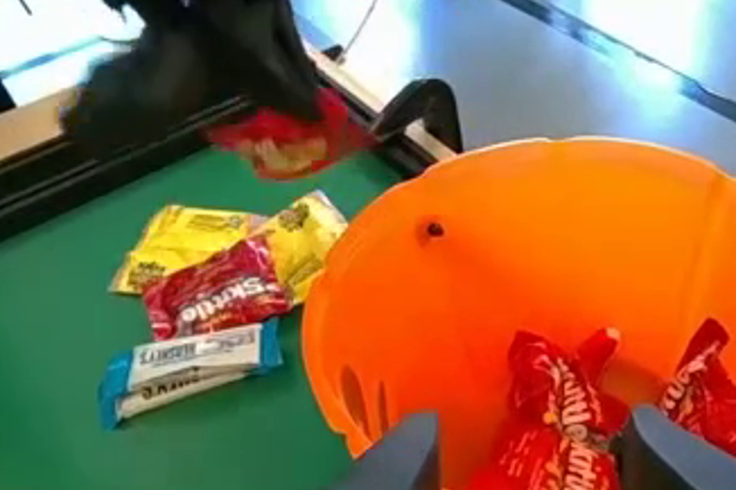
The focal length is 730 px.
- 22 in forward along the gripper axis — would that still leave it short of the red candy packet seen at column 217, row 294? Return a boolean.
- false
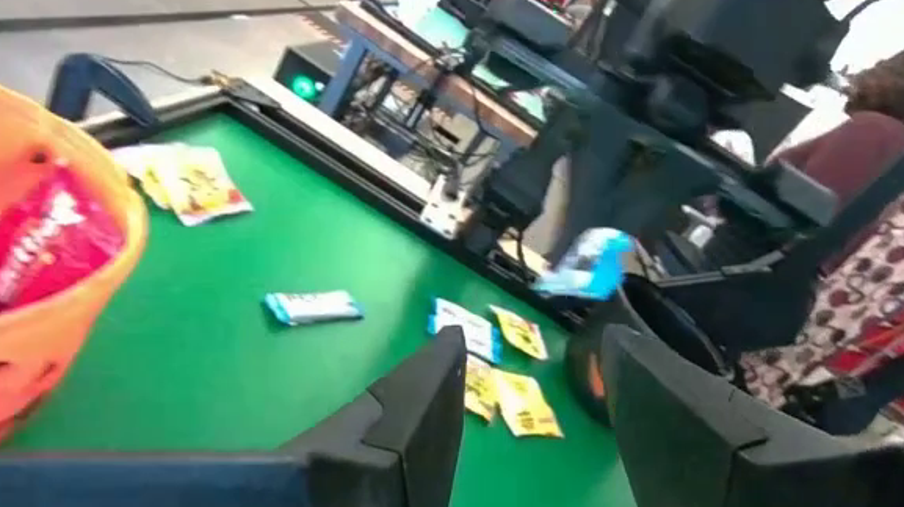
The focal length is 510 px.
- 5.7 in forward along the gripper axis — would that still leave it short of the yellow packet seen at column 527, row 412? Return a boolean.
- true
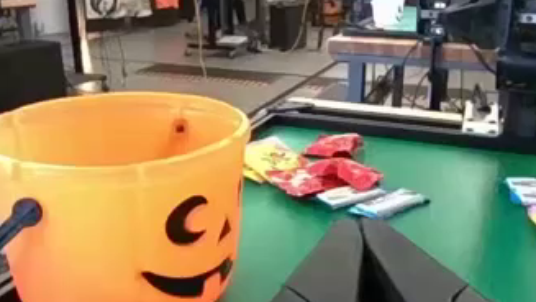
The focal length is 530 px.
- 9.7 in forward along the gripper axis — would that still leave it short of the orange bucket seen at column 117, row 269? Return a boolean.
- false
